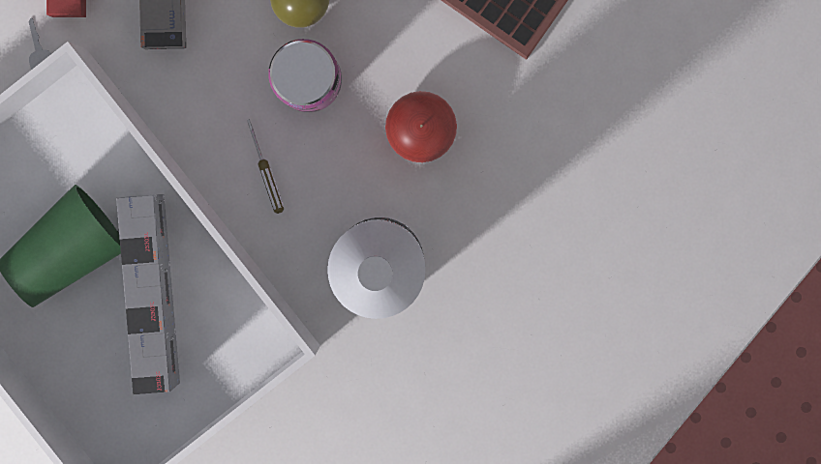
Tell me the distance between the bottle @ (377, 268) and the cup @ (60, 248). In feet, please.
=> 1.3 feet
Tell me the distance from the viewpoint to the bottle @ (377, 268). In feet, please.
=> Maybe 6.1 feet.
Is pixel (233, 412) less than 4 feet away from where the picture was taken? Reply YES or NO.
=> NO.
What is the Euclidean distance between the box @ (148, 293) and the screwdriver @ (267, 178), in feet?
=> Close to 0.6 feet.
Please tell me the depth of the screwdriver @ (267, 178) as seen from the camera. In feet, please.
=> Somewhere near 7.0 feet.
